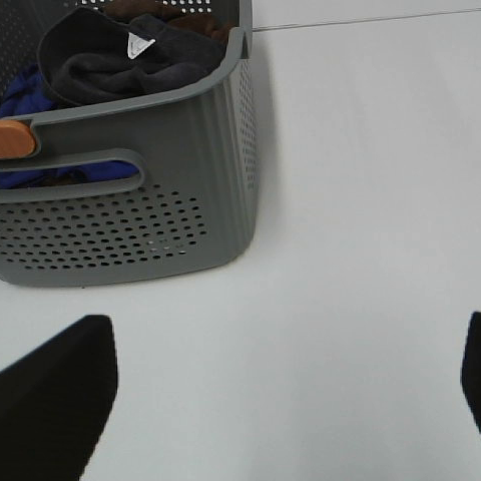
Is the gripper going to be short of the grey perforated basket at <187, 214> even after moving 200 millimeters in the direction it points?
Yes
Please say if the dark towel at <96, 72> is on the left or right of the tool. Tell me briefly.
Should be left.
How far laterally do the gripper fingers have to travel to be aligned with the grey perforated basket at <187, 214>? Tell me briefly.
Close to 74 millimeters to the left.
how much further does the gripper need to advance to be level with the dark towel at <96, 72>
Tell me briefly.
About 371 millimeters, forward only.
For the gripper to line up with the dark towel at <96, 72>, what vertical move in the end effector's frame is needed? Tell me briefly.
A correction of 36 millimeters up.
